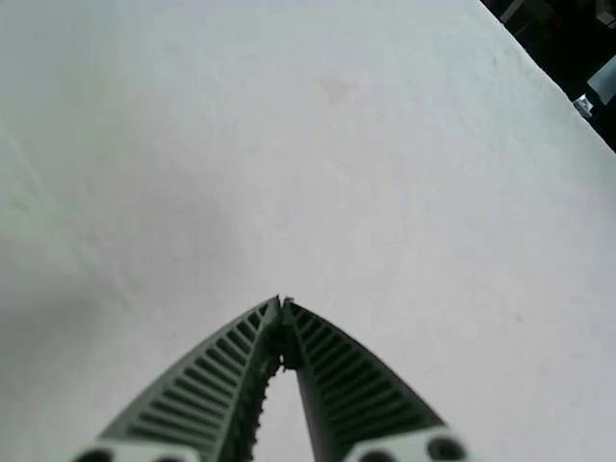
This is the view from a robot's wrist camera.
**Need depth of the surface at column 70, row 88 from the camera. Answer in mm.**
From the viewpoint of this photo, the surface at column 70, row 88 is 180 millimetres away.

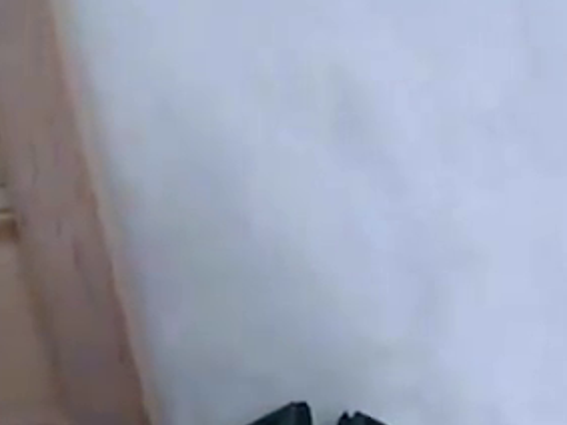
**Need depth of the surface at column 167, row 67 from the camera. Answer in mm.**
From the viewpoint of this photo, the surface at column 167, row 67 is 115 millimetres away.

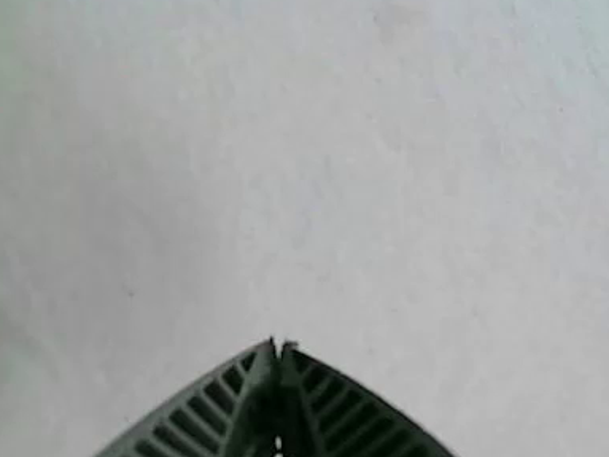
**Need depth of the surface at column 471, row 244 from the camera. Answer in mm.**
From the viewpoint of this photo, the surface at column 471, row 244 is 215 millimetres away.

